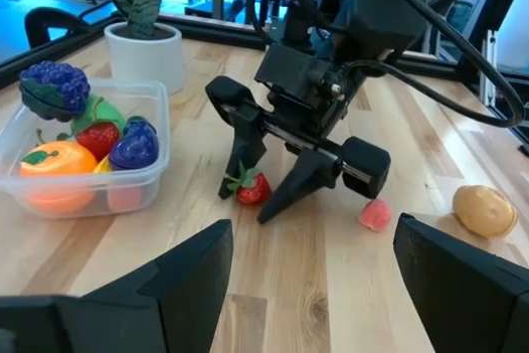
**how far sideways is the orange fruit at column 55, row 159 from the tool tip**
Left 7.0 inches

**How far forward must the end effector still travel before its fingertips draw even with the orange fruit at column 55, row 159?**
5.2 inches

